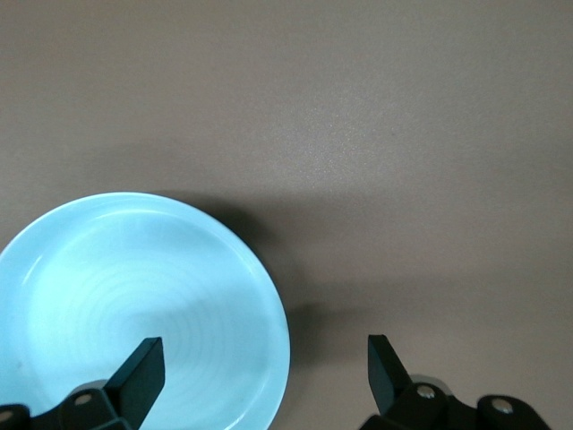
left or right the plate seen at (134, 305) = left
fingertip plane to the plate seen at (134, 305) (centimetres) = 5.7
